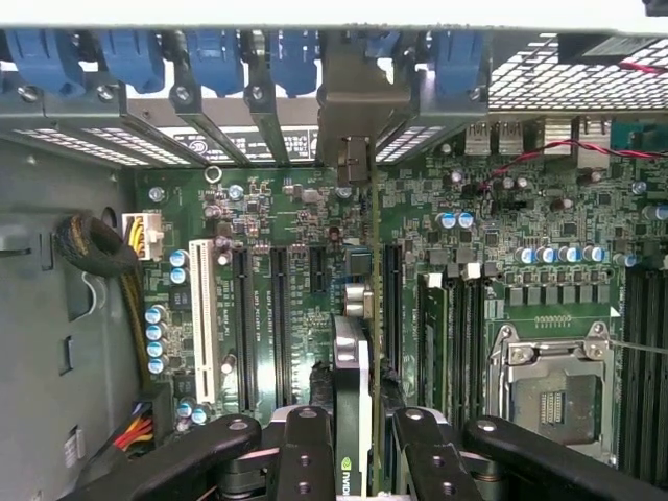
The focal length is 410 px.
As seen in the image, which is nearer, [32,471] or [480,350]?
[32,471]

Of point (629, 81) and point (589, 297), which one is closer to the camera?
point (629, 81)

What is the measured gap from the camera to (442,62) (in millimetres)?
104

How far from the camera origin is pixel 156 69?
0.102 m

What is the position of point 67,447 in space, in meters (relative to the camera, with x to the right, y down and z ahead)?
(-0.107, 0.077, 0.163)

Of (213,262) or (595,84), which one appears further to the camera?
(213,262)

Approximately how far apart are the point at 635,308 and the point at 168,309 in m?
0.265

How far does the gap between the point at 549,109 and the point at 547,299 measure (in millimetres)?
102

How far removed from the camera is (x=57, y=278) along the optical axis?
160 mm

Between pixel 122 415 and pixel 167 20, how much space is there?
20.0cm

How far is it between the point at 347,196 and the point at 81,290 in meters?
0.134

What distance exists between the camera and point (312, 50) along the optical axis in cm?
10.3

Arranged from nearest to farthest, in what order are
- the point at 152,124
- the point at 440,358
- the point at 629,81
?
the point at 152,124 → the point at 629,81 → the point at 440,358

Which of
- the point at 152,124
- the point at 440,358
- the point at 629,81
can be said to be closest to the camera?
the point at 152,124

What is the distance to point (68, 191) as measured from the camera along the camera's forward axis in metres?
0.167

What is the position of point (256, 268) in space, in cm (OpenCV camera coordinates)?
(-4.2, 0.7, 22.4)

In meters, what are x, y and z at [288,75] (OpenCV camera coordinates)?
(-0.011, -0.045, 0.104)

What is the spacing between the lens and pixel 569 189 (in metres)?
0.232

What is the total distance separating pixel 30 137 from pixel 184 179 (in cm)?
8.8

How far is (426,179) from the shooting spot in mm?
227

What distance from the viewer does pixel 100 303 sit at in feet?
0.590

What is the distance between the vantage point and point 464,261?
22.8cm

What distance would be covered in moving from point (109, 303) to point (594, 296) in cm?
26.2
